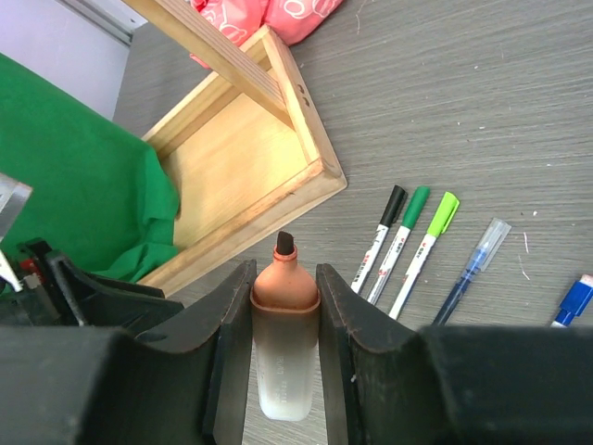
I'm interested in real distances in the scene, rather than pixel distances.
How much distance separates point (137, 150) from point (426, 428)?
556 mm

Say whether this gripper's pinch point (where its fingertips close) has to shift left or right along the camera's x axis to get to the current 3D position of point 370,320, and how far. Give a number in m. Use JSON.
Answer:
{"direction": "right", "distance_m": 0.021}

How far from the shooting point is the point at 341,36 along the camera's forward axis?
1.468 feet

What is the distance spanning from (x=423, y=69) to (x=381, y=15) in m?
0.100

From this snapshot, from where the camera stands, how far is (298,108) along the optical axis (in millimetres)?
389

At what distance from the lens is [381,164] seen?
37.9 centimetres

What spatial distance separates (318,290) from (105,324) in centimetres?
22.0

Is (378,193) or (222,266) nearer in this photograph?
(378,193)

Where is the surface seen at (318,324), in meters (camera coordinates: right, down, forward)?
(0.009, 0.034, 0.126)

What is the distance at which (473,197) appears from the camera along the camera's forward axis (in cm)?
32.2

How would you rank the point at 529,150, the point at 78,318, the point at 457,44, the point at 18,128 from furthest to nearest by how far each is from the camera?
the point at 18,128 → the point at 457,44 → the point at 529,150 → the point at 78,318

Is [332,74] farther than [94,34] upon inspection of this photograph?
No

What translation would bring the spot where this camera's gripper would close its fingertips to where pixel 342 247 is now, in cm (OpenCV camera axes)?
(5.6, 0.4, 23.4)

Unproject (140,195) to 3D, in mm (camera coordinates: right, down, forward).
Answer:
(-223, -47, 534)

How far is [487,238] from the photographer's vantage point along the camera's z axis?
0.301 meters

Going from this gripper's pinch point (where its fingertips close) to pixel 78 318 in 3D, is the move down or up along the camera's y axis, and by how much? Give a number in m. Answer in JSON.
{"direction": "down", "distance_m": 0.045}

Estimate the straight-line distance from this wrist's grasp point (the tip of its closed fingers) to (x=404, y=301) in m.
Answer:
0.215

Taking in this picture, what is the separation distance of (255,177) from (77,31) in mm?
593

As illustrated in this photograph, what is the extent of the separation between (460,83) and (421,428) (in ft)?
1.253

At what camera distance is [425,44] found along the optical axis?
38.1 centimetres

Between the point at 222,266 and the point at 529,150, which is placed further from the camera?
the point at 222,266

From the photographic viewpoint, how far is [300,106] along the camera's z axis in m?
0.391

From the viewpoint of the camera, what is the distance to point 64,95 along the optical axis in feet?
1.444

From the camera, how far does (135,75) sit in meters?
0.732

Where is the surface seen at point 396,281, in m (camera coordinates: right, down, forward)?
(0.099, 0.051, 0.343)

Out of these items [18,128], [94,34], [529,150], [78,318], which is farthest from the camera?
[94,34]

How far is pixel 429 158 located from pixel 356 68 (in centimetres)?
15.2
